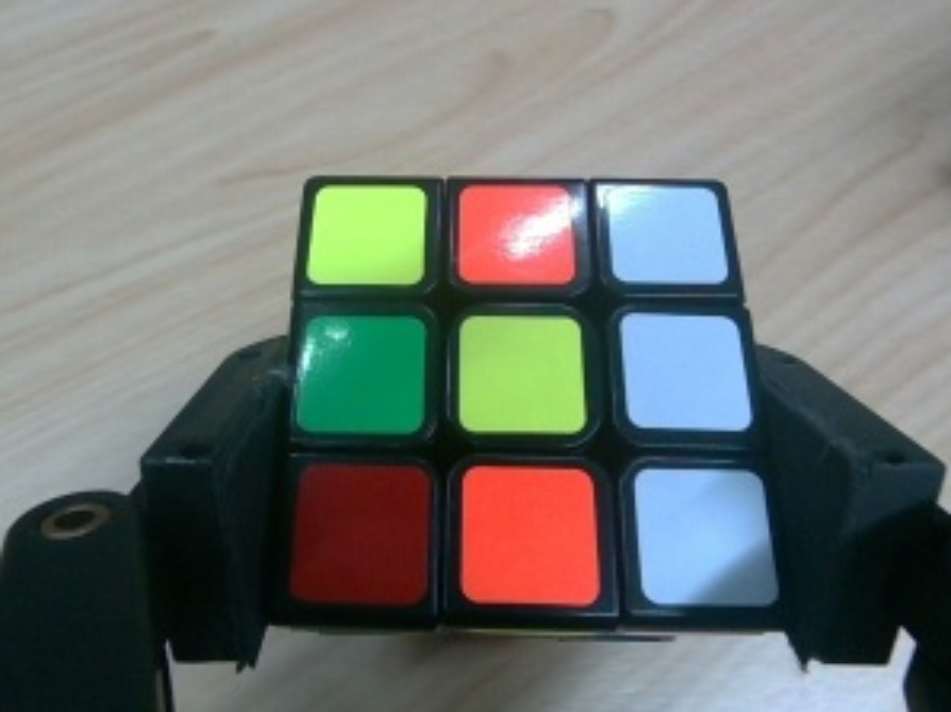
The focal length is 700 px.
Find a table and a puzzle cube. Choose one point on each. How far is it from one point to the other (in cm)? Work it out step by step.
Table: at (7, 221), depth ≈ 18.9 cm
Puzzle cube: at (531, 403), depth ≈ 8.8 cm
Offset across the image ≈ 13.8 cm
Depth offset = 18.9 - 8.8 = 10.1 cm
Total distance = sqrt(offset across the image^2 + depth offset^2) = sqrt(13.8^2 + 10.1^2) = 17.1 cm
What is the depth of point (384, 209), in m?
0.10
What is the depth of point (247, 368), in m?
0.09
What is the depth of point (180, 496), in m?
0.07
